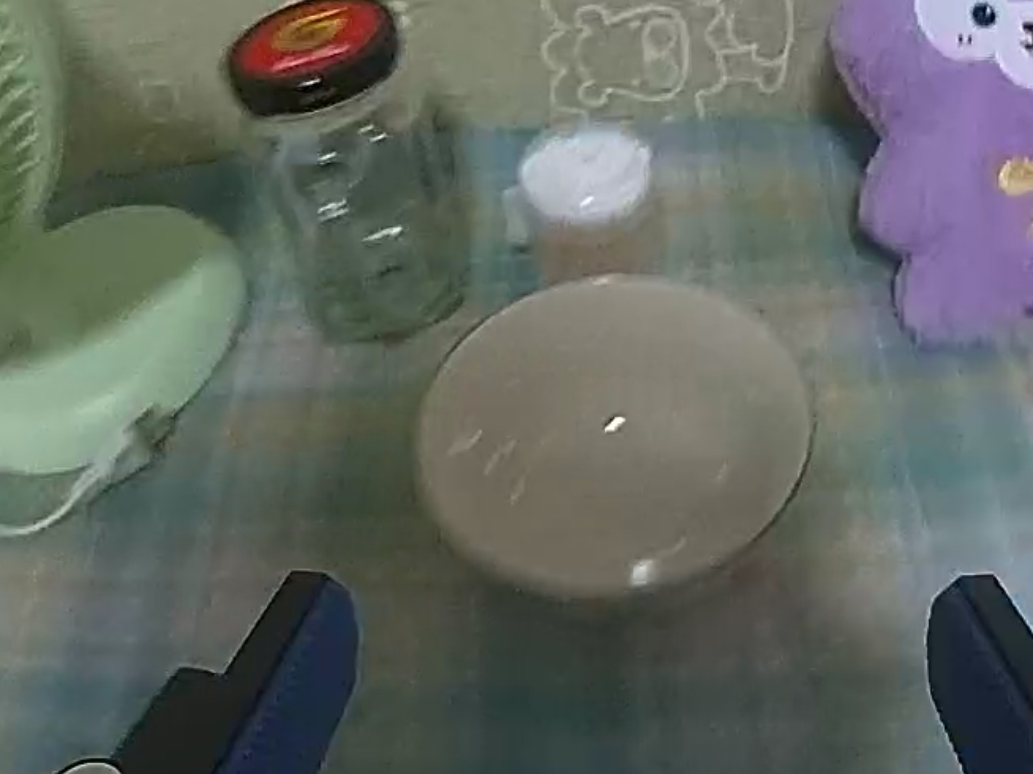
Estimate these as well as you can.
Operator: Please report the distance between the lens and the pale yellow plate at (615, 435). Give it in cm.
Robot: 35.2 centimeters
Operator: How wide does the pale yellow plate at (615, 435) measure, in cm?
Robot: 12.6 centimeters
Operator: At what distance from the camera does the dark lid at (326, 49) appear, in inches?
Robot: 13.5 inches
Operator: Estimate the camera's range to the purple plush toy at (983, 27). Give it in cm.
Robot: 36.2 centimeters
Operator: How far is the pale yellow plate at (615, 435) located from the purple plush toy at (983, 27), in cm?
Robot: 21.8 centimeters
